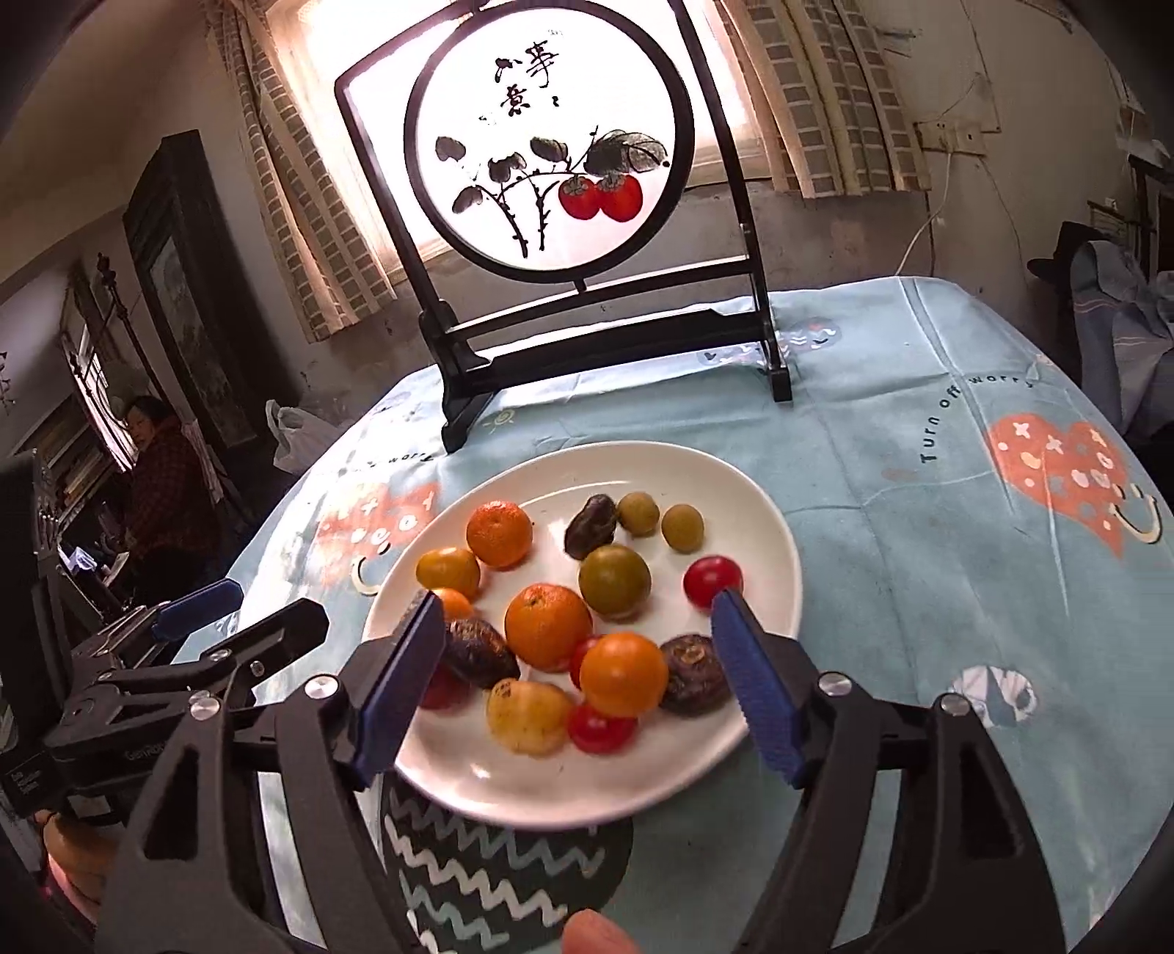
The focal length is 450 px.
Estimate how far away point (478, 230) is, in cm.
41.6
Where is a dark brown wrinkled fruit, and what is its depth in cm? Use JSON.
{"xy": [698, 687], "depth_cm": 17.3}
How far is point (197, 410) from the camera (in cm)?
137.4
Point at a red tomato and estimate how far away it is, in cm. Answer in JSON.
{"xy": [711, 574], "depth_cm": 21.1}
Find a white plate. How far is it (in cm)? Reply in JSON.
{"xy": [450, 756], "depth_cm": 19.5}
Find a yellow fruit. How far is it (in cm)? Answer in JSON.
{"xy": [450, 568], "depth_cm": 27.4}
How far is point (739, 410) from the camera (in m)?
0.372
